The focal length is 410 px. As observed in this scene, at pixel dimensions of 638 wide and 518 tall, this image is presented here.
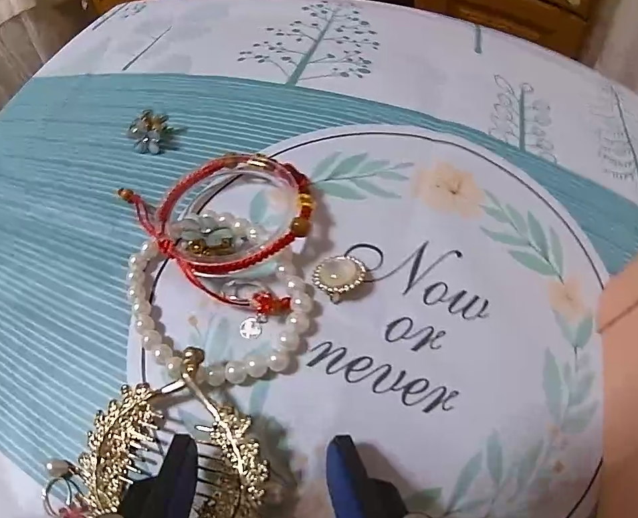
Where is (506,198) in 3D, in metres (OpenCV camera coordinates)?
(0.085, -0.030, 0.172)

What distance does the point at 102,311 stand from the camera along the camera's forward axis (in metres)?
0.149

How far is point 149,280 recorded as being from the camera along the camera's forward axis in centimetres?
15.6

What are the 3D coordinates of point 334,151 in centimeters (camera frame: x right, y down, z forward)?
(0.8, -5.0, 18.7)

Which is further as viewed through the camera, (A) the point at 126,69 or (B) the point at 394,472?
(A) the point at 126,69

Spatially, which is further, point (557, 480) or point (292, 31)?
point (292, 31)

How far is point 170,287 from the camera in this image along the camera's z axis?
154 millimetres

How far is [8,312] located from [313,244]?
14.6cm

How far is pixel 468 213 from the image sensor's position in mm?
168

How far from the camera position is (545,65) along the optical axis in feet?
0.780

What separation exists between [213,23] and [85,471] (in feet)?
0.990

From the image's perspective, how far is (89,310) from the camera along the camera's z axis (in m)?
0.150

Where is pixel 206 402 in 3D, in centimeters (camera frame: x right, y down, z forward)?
(-3.7, 4.7, 12.7)

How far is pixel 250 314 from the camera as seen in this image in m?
0.146

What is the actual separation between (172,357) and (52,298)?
0.071 m

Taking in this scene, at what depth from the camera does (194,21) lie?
276 millimetres

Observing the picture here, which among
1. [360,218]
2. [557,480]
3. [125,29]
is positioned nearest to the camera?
[557,480]

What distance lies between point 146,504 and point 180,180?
0.146 metres

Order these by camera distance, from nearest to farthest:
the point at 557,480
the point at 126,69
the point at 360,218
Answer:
1. the point at 557,480
2. the point at 360,218
3. the point at 126,69

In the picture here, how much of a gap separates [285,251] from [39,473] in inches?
5.22

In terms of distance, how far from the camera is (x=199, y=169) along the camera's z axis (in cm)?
17.2

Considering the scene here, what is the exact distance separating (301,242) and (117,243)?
0.269 feet

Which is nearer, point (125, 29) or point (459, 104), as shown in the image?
point (459, 104)
